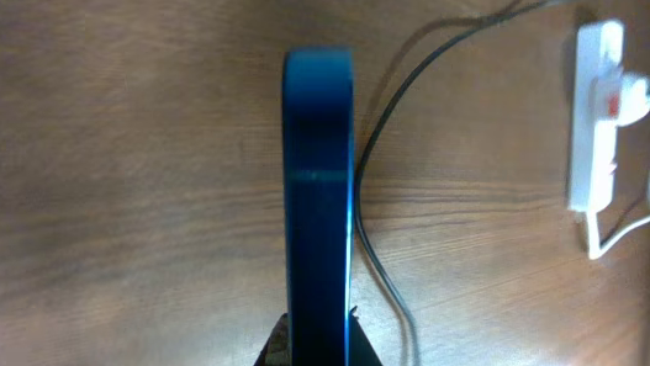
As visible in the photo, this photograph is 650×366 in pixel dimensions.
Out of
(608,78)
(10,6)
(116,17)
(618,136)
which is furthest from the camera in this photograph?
(618,136)

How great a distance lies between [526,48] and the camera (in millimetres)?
379

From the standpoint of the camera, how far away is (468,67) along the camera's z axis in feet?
1.072

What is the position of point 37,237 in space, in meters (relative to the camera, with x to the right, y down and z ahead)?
(-0.120, 0.023, 0.164)

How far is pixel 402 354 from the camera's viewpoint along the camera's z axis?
0.313 m

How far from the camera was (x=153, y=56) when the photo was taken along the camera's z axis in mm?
185

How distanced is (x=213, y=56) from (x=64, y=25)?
6.4 cm

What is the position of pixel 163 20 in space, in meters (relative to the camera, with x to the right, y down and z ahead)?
(-0.075, -0.075, 0.187)

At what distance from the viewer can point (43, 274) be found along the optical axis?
0.167 meters

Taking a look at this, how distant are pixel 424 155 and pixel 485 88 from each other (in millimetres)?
95

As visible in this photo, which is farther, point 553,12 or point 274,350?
point 553,12

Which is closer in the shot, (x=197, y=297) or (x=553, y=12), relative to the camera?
(x=197, y=297)

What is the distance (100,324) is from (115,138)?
0.283ft

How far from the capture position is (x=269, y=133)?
225 millimetres

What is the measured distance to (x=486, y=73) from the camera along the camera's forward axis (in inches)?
13.54

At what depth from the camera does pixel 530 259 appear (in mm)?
427

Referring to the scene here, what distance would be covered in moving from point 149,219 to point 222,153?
0.049 m

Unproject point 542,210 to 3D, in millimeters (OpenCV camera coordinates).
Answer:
(235, 29, 431)

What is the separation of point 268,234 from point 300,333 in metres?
0.170

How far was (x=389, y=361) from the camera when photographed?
305 millimetres

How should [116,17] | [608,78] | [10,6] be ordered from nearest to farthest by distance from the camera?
[10,6]
[116,17]
[608,78]

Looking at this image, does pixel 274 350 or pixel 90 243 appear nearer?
pixel 274 350

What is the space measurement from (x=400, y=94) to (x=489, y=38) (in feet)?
0.388
